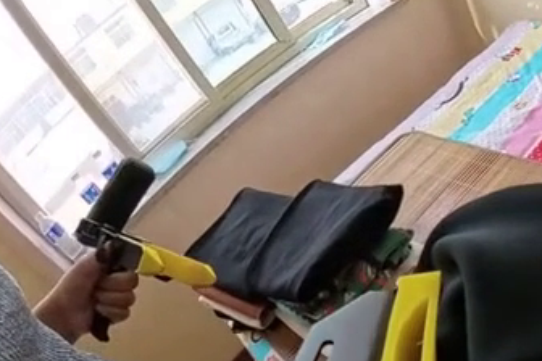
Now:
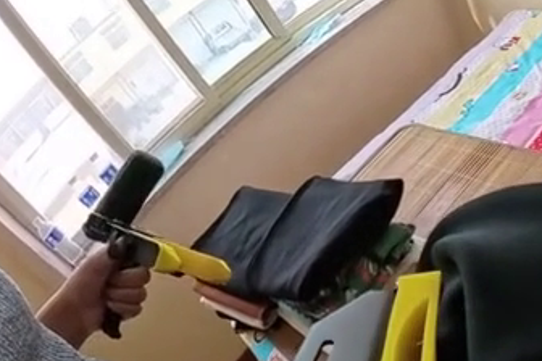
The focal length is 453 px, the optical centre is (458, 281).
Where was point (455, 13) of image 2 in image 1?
[458, 23]
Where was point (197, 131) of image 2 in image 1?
[200, 131]
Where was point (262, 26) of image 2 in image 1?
[266, 29]
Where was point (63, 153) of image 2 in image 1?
[64, 149]
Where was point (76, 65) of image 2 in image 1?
[80, 61]
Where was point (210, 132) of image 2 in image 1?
[213, 133]
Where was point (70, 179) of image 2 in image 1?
[71, 175]
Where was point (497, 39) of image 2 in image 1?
[499, 49]
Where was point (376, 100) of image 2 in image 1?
[377, 106]
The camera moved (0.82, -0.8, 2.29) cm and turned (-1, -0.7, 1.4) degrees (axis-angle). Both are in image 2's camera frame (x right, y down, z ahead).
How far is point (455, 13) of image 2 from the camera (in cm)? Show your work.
Match in image 1: (458, 23)
Lens distortion: too large to triangulate
Depth by eye ≈ 294.8 cm
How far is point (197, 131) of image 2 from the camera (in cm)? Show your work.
Match in image 1: (200, 131)
Lens distortion: too large to triangulate
Depth by eye ≈ 224.4 cm
